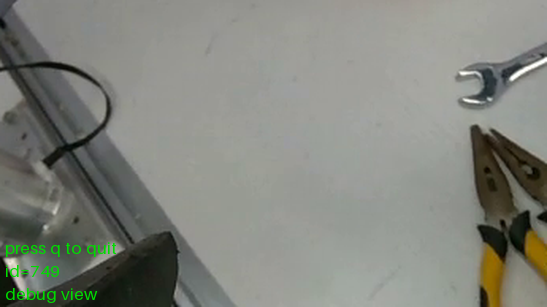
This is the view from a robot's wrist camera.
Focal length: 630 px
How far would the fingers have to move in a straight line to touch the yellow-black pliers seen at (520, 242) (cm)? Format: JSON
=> {"value_cm": 24.2}
